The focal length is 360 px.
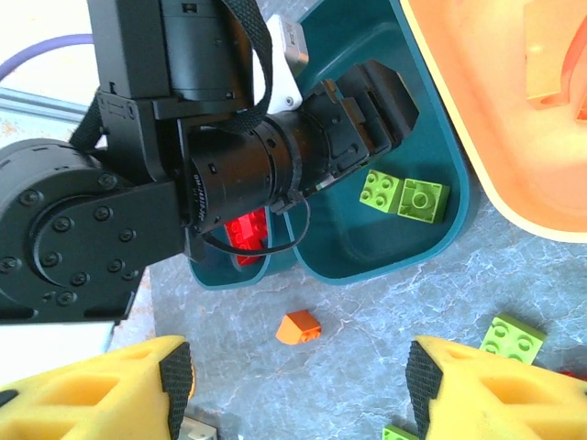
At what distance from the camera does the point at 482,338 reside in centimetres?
28.1

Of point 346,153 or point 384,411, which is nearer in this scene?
point 346,153

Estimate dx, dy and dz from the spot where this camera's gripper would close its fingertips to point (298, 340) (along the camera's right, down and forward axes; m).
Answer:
(0.001, 0.094, 0.281)

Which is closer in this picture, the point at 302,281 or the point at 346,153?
the point at 346,153

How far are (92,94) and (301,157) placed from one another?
0.65 metres

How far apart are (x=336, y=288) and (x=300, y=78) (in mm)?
232

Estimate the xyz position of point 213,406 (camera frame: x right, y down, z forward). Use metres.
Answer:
(-0.126, 0.285, 0.535)

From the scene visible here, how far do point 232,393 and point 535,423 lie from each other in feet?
1.68

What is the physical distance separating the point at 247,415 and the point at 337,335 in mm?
208

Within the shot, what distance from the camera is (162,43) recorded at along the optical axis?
5.55 inches

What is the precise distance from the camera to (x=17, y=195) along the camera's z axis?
114 mm

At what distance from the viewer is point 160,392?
2.93 inches

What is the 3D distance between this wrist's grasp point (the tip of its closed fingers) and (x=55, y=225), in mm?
93

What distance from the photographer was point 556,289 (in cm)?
24.9

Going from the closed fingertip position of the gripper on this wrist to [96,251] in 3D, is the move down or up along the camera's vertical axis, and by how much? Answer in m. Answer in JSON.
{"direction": "up", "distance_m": 0.022}

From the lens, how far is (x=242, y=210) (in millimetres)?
185

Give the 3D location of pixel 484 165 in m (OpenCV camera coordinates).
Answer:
(0.117, -0.032, 0.223)

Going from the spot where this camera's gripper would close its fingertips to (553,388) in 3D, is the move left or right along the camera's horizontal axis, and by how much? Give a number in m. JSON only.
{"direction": "right", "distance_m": 0.046}

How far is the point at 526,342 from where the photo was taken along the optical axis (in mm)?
245

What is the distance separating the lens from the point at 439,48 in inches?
10.46

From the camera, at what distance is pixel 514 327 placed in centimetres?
25.0

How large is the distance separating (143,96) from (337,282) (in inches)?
8.29

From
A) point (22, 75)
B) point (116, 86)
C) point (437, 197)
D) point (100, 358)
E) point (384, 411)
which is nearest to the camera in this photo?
point (100, 358)

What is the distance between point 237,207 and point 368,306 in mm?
221

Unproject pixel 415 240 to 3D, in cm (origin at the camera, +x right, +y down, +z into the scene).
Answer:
(10.4, 2.1, 31.6)

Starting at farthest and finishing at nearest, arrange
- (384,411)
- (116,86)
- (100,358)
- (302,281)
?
(302,281), (384,411), (116,86), (100,358)

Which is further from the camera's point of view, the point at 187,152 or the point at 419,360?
the point at 187,152
